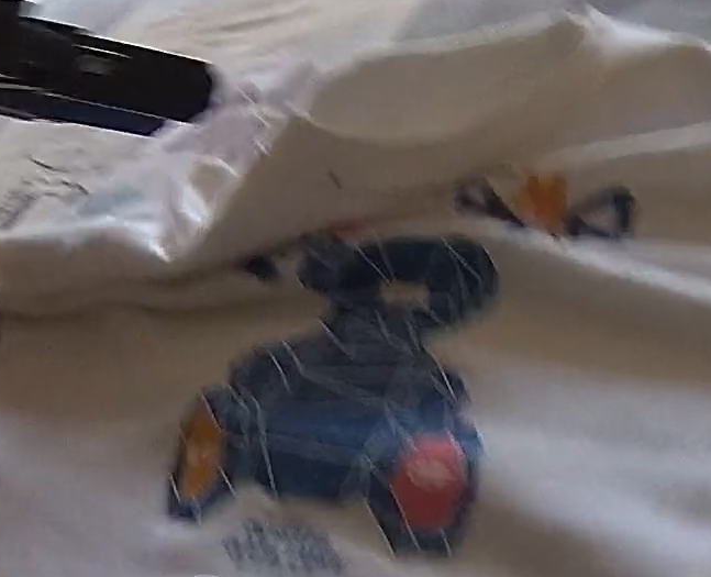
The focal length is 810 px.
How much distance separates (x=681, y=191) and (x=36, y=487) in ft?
0.795

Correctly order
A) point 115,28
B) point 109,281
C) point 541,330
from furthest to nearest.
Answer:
point 115,28 > point 109,281 > point 541,330

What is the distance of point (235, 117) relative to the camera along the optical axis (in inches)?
17.63

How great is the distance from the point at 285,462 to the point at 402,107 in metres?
0.128

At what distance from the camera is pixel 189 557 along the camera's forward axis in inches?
8.79

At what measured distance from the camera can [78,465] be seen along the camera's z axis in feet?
0.889

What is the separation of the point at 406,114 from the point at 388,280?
5.8 cm

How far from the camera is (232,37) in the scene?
561 millimetres

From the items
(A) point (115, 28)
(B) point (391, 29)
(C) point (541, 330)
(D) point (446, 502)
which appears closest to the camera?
(D) point (446, 502)

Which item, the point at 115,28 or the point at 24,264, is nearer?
the point at 24,264

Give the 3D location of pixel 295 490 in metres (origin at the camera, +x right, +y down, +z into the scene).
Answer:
(-0.018, 0.056, 0.226)

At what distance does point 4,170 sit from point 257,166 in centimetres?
33.1

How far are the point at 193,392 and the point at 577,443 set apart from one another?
132mm

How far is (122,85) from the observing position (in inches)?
8.82

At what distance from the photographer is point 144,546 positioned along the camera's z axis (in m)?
0.233

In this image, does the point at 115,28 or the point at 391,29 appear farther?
the point at 115,28

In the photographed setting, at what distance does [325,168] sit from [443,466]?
0.115m

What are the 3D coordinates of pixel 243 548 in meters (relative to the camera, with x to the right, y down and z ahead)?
(-0.033, 0.071, 0.219)

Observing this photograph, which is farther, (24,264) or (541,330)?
(24,264)

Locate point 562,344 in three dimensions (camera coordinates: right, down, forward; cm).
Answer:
(6.0, 1.6, 23.2)

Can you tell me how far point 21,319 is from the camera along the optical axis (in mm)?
360

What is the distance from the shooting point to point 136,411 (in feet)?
0.914

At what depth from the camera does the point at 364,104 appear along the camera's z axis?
0.280 m
